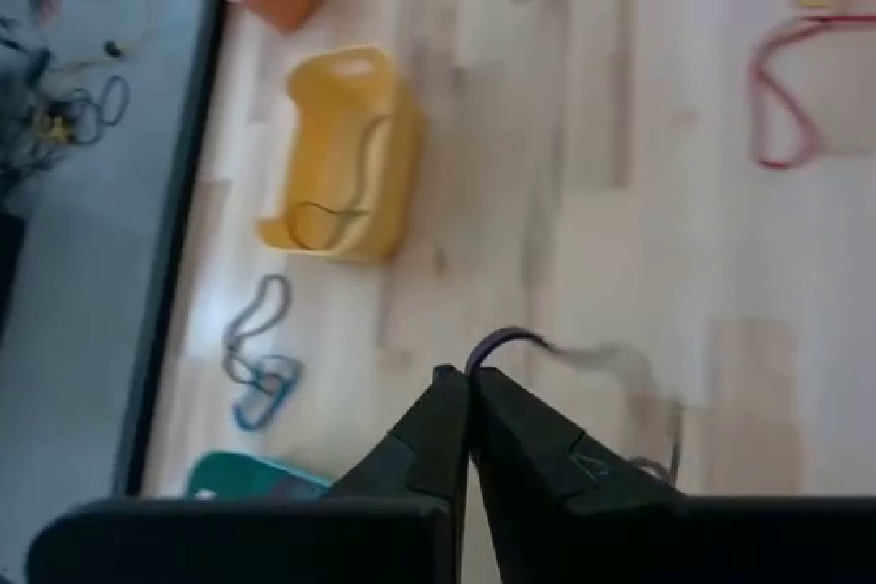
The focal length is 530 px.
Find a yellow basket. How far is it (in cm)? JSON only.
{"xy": [341, 219], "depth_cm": 42.3}
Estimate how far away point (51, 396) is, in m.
1.990
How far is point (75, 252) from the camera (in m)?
2.101
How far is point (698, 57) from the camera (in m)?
0.327
